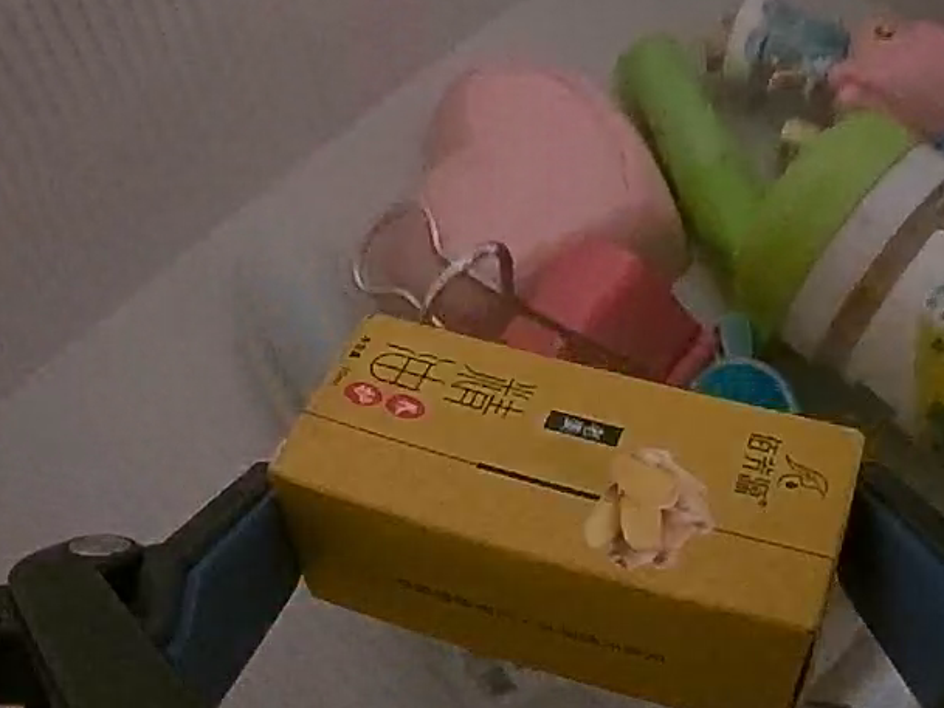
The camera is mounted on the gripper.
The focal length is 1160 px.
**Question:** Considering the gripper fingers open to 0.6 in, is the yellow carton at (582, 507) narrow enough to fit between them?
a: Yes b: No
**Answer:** b

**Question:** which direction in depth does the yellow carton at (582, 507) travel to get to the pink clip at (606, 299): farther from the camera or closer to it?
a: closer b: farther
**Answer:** b

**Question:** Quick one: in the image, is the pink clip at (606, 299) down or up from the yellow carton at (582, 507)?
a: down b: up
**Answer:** b

